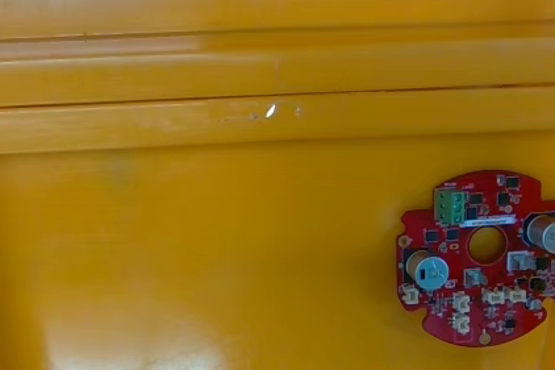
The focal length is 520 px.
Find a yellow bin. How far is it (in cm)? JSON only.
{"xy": [192, 124], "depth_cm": 17.4}
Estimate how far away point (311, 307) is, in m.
0.272
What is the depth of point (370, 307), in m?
0.273
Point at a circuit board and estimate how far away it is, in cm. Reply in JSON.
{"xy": [441, 261], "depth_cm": 23.9}
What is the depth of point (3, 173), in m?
0.239
